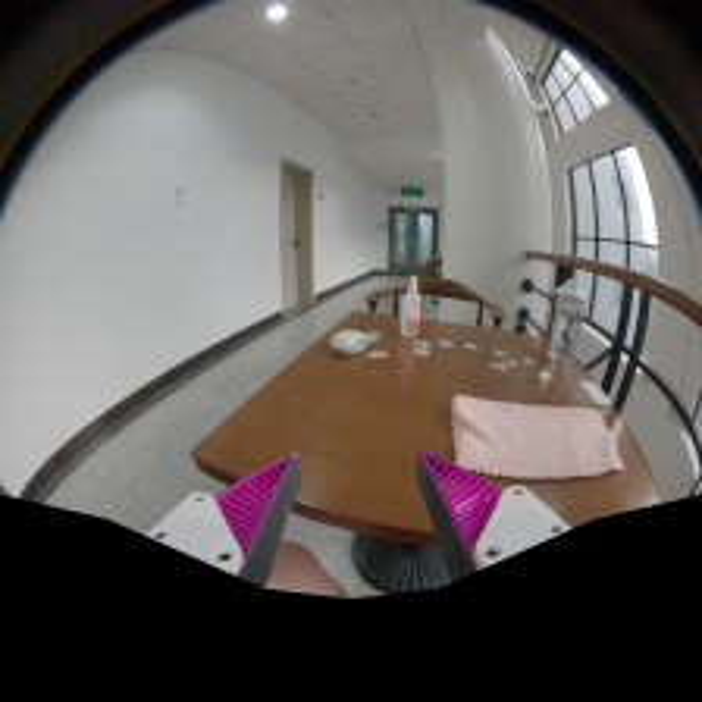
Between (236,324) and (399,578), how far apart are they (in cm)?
253.2

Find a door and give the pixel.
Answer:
(299,236)

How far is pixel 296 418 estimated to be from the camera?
37.2cm

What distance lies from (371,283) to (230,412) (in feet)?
16.726

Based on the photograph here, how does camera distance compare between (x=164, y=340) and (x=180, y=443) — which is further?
(x=164, y=340)

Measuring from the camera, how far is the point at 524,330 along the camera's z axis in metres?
1.483

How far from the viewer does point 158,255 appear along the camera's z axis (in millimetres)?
1520

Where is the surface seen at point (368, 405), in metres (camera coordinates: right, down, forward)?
(0.025, 0.083, 0.404)

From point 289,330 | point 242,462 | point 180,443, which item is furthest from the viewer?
point 289,330

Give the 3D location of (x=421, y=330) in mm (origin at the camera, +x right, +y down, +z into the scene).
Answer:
(193, -54, 740)

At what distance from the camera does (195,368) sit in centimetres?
205.5

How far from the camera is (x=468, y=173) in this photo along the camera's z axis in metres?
1.451

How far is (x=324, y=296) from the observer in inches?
179.21

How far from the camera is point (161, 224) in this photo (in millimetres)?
1463

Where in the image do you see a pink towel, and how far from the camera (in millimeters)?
(534,437), 304 millimeters

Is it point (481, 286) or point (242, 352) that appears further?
point (242, 352)

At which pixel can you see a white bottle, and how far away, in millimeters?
(408, 311), 656 millimeters

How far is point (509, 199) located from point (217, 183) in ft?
7.670

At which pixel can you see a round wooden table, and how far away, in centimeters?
(361,402), 41.3 centimeters

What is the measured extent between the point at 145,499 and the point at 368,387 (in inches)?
45.98

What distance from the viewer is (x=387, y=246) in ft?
23.611
